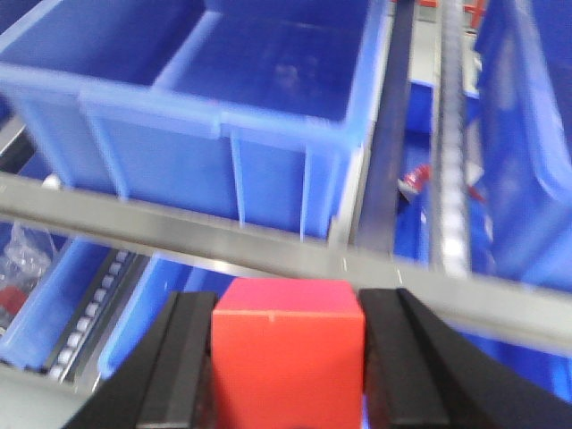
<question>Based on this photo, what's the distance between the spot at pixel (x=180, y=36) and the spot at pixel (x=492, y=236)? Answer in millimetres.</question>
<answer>Roughly 579 mm.</answer>
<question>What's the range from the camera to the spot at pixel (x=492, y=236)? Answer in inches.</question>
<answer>Roughly 18.7 in.</answer>
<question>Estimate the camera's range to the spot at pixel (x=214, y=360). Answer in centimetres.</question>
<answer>Roughly 9.9 cm.</answer>
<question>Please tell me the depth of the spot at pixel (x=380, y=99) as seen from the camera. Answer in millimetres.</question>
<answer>Roughly 615 mm.</answer>
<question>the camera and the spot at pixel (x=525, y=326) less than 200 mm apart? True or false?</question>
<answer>False.</answer>
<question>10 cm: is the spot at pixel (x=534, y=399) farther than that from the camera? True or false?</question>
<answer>False.</answer>
